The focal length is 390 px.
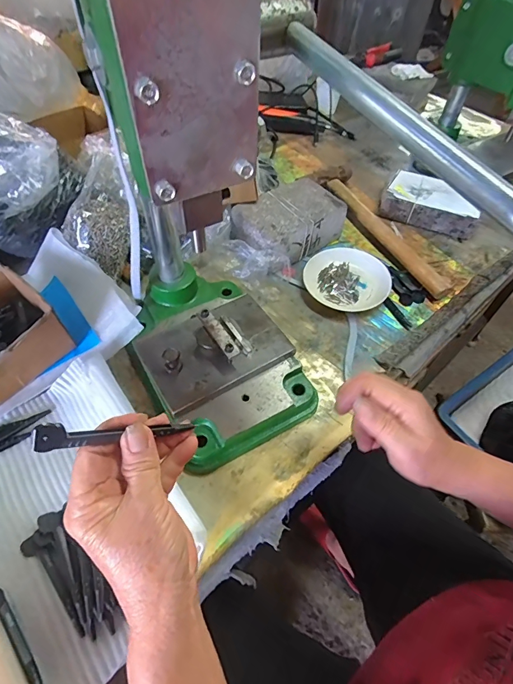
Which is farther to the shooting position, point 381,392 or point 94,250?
point 94,250

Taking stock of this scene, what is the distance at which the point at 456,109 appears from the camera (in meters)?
0.686

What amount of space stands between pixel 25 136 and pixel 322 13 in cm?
166.4

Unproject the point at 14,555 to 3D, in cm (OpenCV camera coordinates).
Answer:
(-21.5, 18.9, 34.3)

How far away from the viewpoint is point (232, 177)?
10.21 inches

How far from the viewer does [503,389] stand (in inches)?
28.37

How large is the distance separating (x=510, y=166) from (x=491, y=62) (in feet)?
0.519

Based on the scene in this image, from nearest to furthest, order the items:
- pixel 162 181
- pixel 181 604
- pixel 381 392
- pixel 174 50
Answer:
pixel 174 50, pixel 181 604, pixel 162 181, pixel 381 392

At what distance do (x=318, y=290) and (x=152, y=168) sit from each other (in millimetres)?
349

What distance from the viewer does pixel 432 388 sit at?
1.068 meters

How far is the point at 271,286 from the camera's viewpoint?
54.2 cm

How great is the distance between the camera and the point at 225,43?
0.198 metres

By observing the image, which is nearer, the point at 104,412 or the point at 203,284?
the point at 104,412

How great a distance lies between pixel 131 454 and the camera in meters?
0.241

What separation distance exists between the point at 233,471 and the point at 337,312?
246 mm

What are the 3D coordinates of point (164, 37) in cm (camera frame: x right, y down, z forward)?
(-4.4, -14.5, 18.4)

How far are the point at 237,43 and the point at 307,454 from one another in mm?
346

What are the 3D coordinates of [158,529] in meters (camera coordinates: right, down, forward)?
(-0.056, 0.107, 0.220)

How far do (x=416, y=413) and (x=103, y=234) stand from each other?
1.396 ft

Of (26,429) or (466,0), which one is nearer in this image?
(26,429)

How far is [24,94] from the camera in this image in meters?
0.631

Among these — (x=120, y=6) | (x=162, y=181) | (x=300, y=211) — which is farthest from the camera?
(x=300, y=211)

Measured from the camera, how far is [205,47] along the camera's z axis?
0.195 metres
